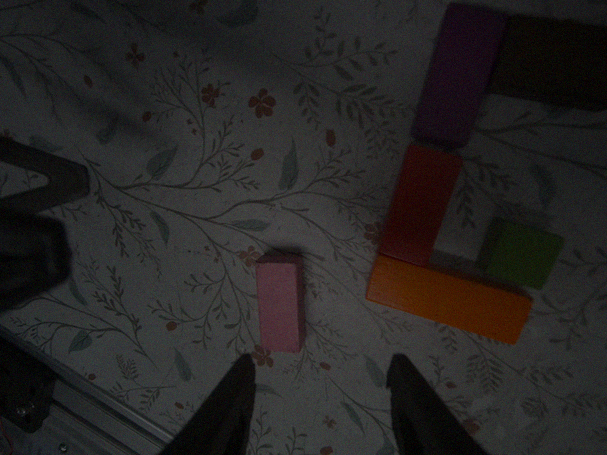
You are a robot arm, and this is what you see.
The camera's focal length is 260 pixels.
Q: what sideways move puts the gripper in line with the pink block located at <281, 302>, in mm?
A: Approximately 30 mm left.
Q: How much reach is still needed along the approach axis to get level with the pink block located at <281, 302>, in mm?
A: I'd say 67 mm.
